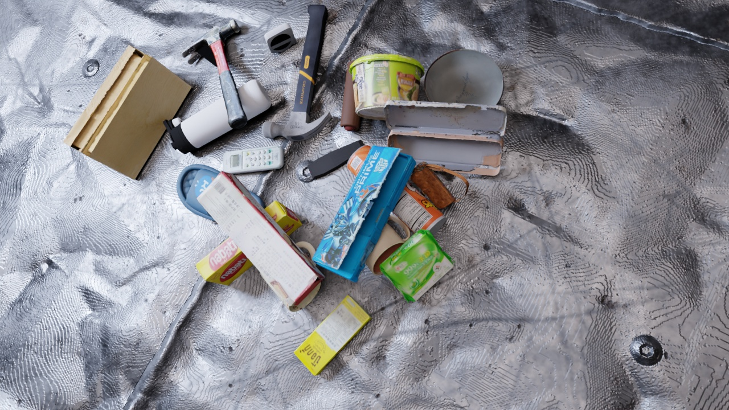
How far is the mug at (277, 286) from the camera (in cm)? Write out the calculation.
Endpoints: (315, 248), (277, 295)
Physical size ≈ 11.5 cm
Apparent size = sqrt((315 - 277)^2 + (295 - 248)^2) = 60 px
Focal length ≈ 520 px
Distance from the camera = focal length * physical size / apparent size = 520 * 11.5 / 60 = 99.7 cm
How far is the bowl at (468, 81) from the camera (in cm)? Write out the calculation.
Endpoints: (424, 78), (503, 78)
Physical size ≈ 15.4 cm
Apparent size = 503 - 424 = 79 px
Distance from the camera = focal length * physical size / apparent size = 520 * 15.4 / 79 = 101.4 cm
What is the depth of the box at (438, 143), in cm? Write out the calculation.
Endpoints: (385, 121), (505, 129)
Physical size ≈ 22.2 cm
Apparent size = sqrt((505 - 385)^2 + (129 - 121)^2) = 120 px
Distance from the camera = focal length * physical size / apparent size = 520 * 22.2 / 120 = 96.2 cm
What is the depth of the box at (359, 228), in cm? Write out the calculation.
Endpoints: (398, 148), (332, 272)
Physical size ≈ 24.7 cm
Apparent size = sqrt((398 - 332)^2 + (272 - 148)^2) = 140 px
Distance from the camera = focal length * physical size / apparent size = 520 * 24.7 / 140 = 91.7 cm
